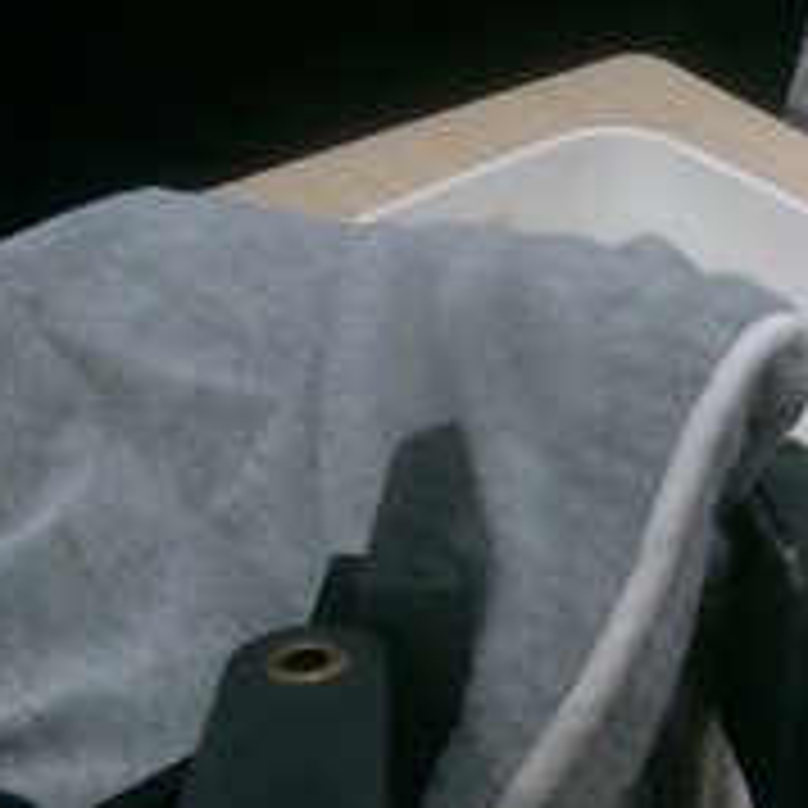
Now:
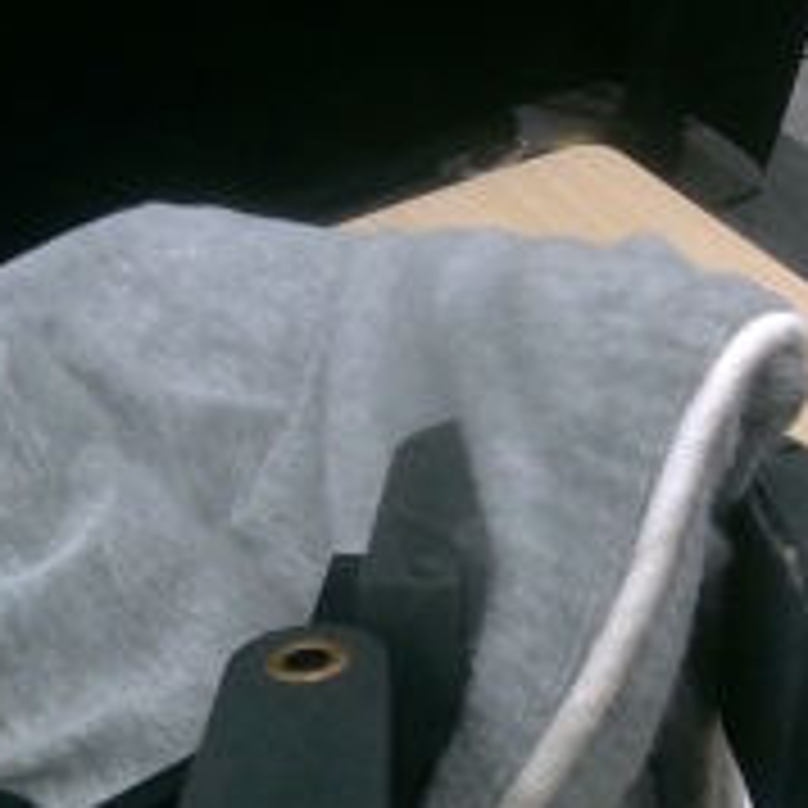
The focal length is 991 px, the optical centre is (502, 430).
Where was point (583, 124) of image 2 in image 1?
hidden
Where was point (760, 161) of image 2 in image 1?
hidden
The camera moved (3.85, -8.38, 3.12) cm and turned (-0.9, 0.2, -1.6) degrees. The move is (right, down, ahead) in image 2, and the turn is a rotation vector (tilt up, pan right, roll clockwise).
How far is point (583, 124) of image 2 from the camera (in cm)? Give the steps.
In image 1: hidden, so can't triangulate
Depth: about 160.8 cm
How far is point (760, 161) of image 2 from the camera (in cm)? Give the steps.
In image 1: hidden, so can't triangulate
Depth: about 174.9 cm
